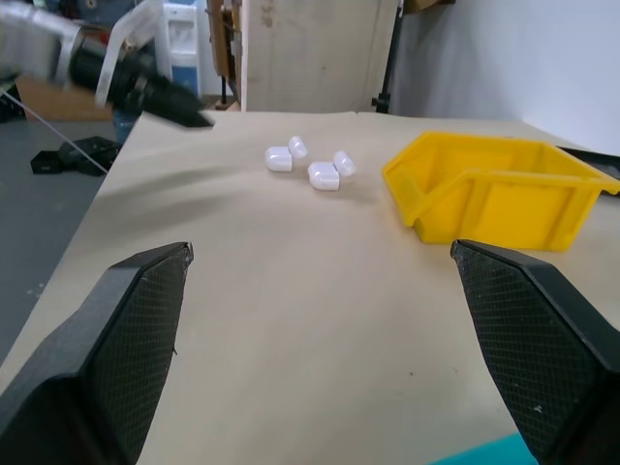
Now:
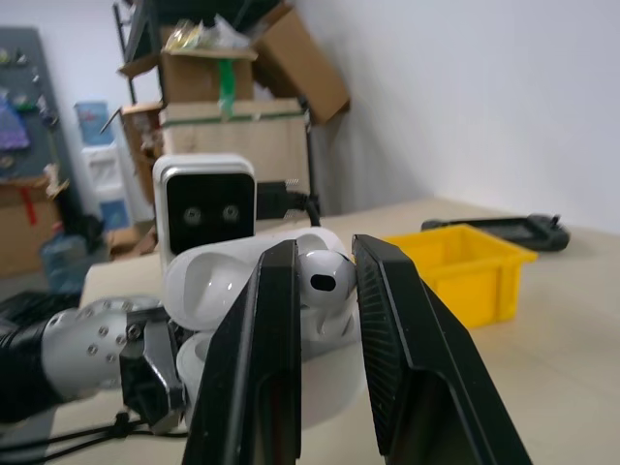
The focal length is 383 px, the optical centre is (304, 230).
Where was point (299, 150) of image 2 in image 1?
[384, 38]
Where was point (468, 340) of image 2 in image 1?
on the gripper
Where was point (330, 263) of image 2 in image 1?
moved
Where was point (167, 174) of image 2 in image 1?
moved
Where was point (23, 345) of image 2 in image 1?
moved
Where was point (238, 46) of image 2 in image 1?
out of view
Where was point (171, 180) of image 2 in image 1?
moved
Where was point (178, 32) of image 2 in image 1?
out of view
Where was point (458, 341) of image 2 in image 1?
on the gripper
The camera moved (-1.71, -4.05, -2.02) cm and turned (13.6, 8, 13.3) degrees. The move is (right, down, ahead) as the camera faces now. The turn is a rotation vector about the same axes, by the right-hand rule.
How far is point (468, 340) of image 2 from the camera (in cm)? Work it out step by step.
In image 1: it moves with the camera, so can't triangulate
Depth: about 6.3 cm
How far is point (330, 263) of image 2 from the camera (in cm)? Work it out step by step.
In image 1: it moved, so can't triangulate
Depth: about 9.2 cm
